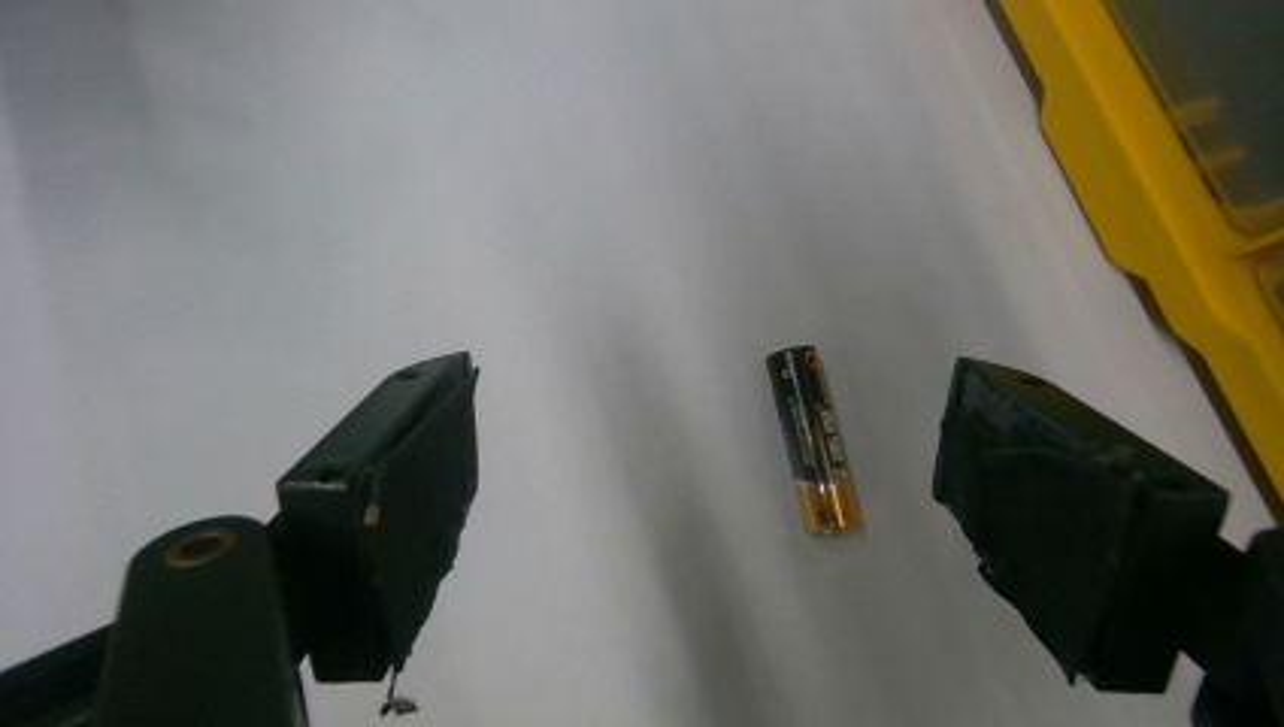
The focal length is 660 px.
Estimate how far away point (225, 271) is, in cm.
19.2
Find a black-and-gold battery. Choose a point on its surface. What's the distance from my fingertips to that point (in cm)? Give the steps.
Where the fingertips would meet: at (693, 401), depth: about 11.2 cm
Black-and-gold battery: at (800, 386), depth: about 17.6 cm
Forward = object depth - fingertip depth = 17.6 - 11.2 = 6.4 cm
Right of the fingertips: about 3.4 cm
Down from the fingertips: about 0.0 cm
Distance = sqrt(forward^2 + right^2 + down^2) = sqrt(6.4^2 + 3.4^2 + 0.0^2) = 7.2 cm
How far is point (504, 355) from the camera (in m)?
0.188
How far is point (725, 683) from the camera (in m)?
0.172
